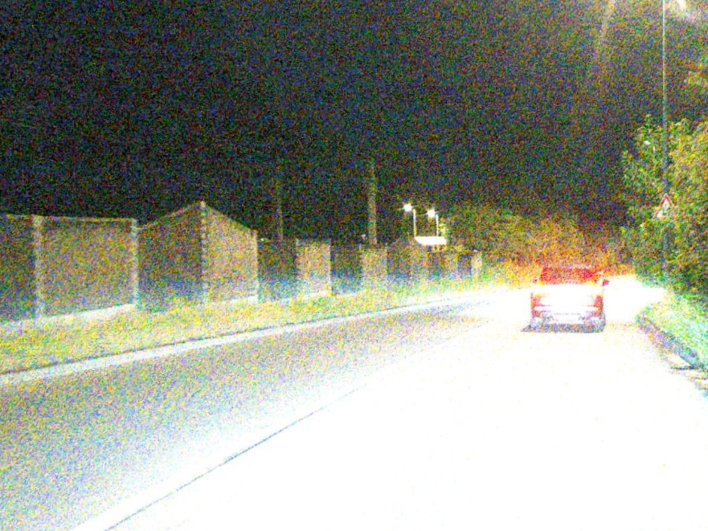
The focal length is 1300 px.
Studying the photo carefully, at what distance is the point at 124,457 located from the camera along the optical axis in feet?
34.6

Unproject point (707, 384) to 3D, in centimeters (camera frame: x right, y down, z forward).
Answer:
(469, 151, 1686)

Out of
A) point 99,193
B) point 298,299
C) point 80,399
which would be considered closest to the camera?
point 80,399

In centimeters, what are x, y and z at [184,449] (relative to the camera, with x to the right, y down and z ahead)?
(-137, 143, 1089)

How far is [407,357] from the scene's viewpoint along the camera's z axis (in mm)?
21921

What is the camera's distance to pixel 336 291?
40712mm

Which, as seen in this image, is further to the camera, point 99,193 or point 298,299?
point 99,193

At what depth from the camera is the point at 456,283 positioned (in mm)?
57191

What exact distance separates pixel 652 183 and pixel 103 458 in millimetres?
37152

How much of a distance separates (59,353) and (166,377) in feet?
6.66

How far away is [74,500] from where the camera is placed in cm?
864

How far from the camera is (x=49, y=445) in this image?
37.5 feet

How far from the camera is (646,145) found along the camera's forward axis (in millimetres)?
46048

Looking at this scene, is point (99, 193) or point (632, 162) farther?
point (99, 193)

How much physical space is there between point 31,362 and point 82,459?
327 inches

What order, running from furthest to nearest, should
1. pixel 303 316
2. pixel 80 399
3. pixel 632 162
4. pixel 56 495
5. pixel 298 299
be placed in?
pixel 632 162, pixel 298 299, pixel 303 316, pixel 80 399, pixel 56 495

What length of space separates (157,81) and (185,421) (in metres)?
67.5

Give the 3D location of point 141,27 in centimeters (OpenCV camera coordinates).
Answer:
(-1253, -1346, 7938)

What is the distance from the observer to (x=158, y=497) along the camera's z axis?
8719mm

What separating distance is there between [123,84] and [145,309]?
58.6m

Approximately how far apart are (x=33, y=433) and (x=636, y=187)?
3640 cm

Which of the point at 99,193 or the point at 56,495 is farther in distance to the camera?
the point at 99,193

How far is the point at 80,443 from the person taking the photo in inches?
451
